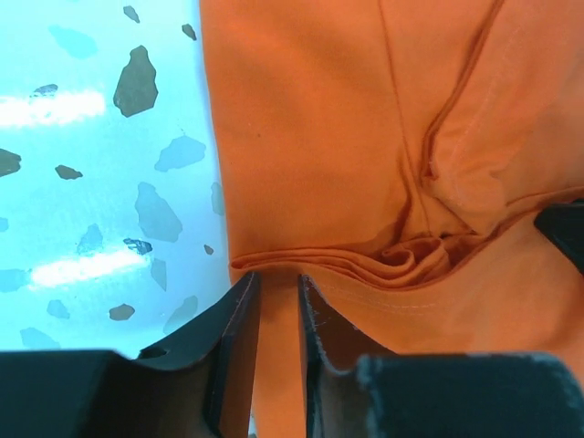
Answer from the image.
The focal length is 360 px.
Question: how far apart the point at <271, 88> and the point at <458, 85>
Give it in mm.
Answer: 78 millimetres

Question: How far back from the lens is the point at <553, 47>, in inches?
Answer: 5.8 inches

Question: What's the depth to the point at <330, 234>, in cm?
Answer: 15.3 centimetres

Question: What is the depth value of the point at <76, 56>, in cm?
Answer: 12.3 centimetres

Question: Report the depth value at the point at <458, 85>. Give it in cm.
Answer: 14.5 centimetres

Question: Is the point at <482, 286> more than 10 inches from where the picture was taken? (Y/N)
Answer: N

